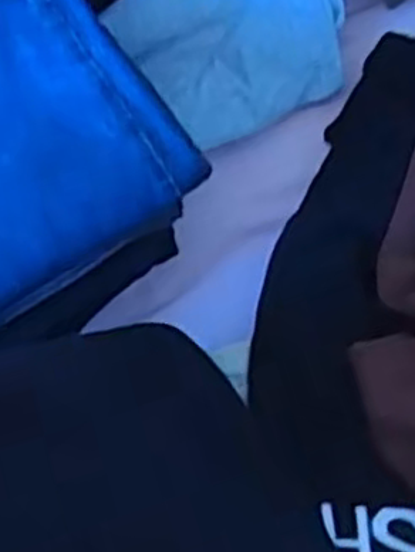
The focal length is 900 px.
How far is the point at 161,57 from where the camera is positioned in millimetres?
735

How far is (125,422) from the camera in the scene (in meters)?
0.508

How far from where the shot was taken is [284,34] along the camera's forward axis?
2.397 ft

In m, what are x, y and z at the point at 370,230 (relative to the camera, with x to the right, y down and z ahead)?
(0.118, -0.034, 0.659)

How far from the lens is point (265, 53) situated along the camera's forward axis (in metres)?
0.729

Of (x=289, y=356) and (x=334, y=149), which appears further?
(x=334, y=149)

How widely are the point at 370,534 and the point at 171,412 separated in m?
0.169

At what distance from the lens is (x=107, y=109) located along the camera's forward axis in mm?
590

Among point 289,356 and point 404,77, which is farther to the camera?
point 404,77

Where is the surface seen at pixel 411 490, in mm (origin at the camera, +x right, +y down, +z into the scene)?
(130, 136, 590)

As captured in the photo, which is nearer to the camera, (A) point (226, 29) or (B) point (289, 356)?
(B) point (289, 356)

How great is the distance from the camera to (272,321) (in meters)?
0.648

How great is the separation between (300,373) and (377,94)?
26.5 centimetres

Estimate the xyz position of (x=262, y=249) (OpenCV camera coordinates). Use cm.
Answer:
(4.5, -2.3, 74.6)

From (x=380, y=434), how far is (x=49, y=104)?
30.6cm

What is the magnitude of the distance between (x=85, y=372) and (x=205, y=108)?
0.994 ft

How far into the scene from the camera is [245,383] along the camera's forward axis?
0.648 metres

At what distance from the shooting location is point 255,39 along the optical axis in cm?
72.5

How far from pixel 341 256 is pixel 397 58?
20.0 centimetres

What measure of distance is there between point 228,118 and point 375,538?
1.101 feet

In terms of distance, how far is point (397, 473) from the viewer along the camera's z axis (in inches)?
23.13
